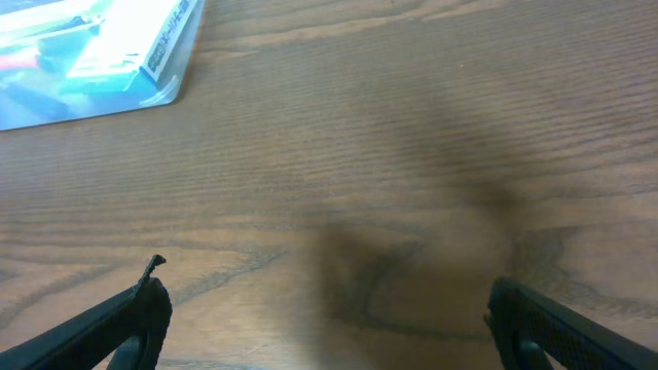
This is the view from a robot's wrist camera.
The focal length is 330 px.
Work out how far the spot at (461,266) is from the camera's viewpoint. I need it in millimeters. About 174 mm from the camera.
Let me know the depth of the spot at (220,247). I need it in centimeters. I'd say 20.9 cm.
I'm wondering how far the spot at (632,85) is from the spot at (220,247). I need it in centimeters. I'd say 27.0 cm.
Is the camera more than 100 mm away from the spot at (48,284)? yes
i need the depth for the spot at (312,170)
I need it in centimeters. About 22.1 cm from the camera.
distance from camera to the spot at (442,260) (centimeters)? Its depth is about 17.7 cm.
